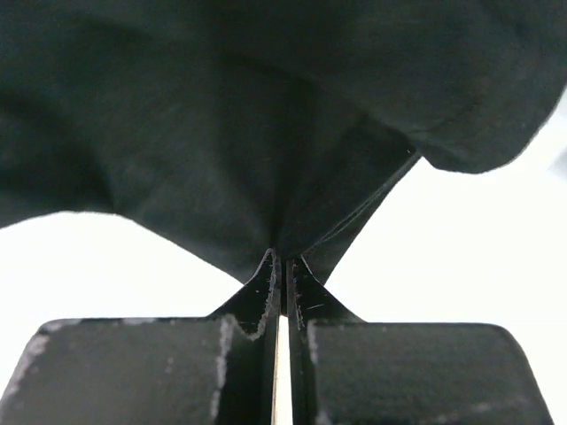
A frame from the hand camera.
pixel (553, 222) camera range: 168 mm
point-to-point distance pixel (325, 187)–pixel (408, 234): 61 mm
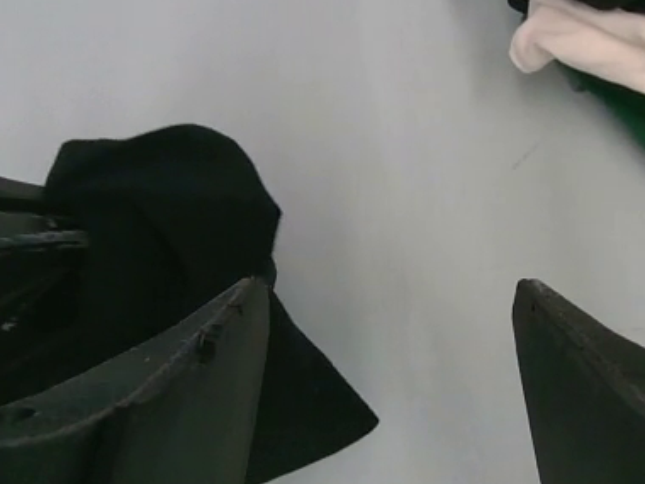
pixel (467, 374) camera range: 415 mm
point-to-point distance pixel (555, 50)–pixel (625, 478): 324 mm
